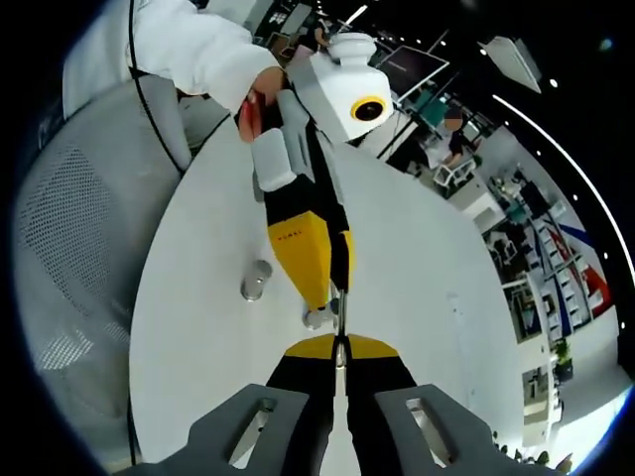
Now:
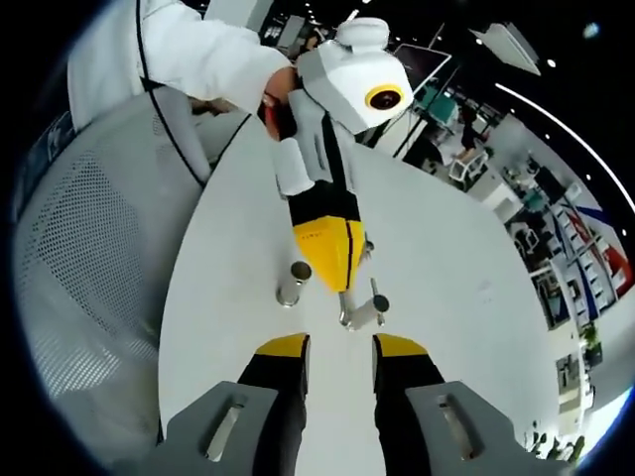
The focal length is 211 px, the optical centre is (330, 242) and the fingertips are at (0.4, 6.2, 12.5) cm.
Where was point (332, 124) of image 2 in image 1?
[316, 129]
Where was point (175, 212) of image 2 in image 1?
[152, 198]
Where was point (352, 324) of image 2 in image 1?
[312, 323]
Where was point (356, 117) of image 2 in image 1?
[339, 127]
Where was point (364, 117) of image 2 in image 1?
[347, 127]
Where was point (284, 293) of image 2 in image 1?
[248, 287]
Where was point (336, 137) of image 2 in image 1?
[319, 140]
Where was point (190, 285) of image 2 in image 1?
[161, 273]
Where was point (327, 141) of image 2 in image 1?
[310, 142]
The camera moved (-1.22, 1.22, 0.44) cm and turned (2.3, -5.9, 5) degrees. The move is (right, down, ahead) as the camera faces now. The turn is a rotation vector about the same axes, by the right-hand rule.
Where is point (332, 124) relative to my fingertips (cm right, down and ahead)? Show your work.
Same point in image 1: (316, 129)
Lens distortion: too large to triangulate
Depth by eye ≈ 14.3 cm
Right of the camera ≈ 0.2 cm
Down from the camera ≈ -9.1 cm
Offset = (right, down, depth) − fingertips = (0.2, -9.1, 14.3) − (0.4, 6.2, 12.5) = (-0.2, -15.3, 1.8) cm
Between the fingers? no
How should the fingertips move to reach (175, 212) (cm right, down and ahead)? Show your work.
Same point in image 1: (152, 198)
Lens distortion: too large to triangulate
Depth by eye ≈ 23.3 cm
Right of the camera ≈ -21.7 cm
Down from the camera ≈ -4.2 cm
Offset = (right, down, depth) − fingertips = (-21.7, -4.2, 23.3) − (0.4, 6.2, 12.5) = (-22.1, -10.4, 10.8) cm
Between the fingers? no
